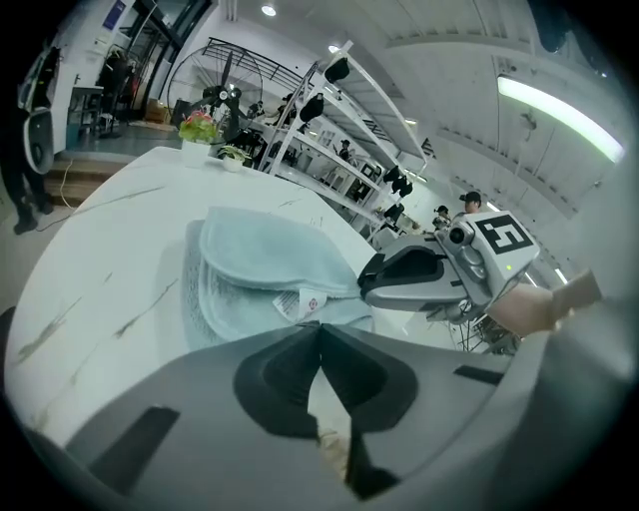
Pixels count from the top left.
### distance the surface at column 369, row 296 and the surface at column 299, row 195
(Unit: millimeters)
514 mm or so.

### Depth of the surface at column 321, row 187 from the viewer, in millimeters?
That's 1681 mm.

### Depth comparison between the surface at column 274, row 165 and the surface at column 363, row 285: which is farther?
The surface at column 274, row 165, it's more distant.

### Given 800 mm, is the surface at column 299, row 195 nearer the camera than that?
Yes.

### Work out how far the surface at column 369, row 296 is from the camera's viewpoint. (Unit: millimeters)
132 mm or so.

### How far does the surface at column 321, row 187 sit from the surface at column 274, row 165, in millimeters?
Around 663 mm.

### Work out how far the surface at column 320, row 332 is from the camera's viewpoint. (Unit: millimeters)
98 mm or so.

